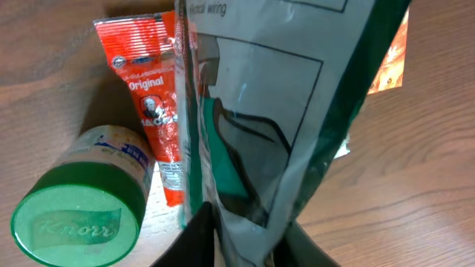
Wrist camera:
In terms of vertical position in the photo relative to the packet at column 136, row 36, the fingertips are further down.
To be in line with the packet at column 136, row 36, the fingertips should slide 3 inches to the left.
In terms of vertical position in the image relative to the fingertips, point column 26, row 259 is further down.
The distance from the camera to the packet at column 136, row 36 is 6 inches.
